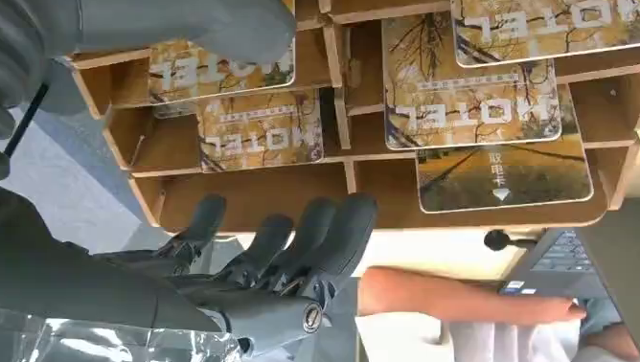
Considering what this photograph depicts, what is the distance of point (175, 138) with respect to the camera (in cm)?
18.7

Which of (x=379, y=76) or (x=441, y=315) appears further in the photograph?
(x=441, y=315)

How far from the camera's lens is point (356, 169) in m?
0.18

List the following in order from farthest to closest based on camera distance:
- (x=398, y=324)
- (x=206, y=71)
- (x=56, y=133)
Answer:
(x=56, y=133) → (x=398, y=324) → (x=206, y=71)

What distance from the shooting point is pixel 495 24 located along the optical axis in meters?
0.12

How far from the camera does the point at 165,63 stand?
0.14m

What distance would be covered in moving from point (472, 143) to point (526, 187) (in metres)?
0.03

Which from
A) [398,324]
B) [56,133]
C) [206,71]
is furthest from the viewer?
[56,133]

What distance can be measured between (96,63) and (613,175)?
200 millimetres

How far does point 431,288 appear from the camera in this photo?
55.1cm

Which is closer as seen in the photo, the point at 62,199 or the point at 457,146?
the point at 457,146

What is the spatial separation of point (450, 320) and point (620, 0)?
516mm

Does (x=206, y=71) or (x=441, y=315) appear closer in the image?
(x=206, y=71)

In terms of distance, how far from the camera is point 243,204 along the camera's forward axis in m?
0.19

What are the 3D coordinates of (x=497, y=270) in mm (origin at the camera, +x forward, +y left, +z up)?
(545, -227, -116)

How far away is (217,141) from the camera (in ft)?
0.56

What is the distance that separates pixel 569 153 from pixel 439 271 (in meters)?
0.45

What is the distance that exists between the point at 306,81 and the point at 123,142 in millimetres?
87

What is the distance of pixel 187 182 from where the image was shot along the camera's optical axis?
0.20m

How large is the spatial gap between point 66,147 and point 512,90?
1831 millimetres

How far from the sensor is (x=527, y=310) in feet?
1.96

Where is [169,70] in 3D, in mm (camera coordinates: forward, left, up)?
(142, 53, 38)

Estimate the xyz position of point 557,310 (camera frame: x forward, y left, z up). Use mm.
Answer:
(614, -342, -189)
